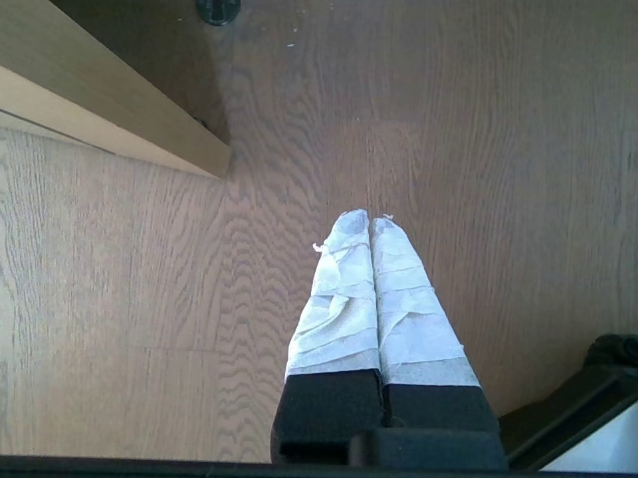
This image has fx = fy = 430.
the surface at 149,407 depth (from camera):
599mm
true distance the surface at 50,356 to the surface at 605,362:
740mm
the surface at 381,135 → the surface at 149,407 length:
497mm
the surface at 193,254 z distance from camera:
596mm
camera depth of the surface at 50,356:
605mm
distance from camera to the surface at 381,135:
596mm
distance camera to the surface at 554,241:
583mm
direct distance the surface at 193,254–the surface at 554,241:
494mm
